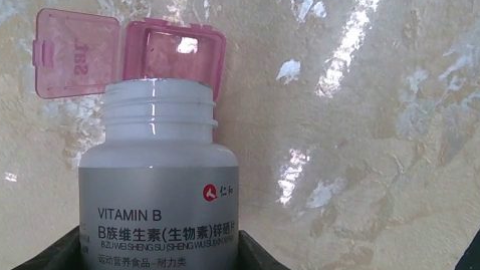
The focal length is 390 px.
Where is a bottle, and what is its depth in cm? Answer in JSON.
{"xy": [159, 186], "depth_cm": 10.5}
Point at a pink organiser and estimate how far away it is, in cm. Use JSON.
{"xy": [82, 50], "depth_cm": 13.3}
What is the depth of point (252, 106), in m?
0.17
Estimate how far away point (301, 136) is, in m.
0.17
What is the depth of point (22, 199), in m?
0.20
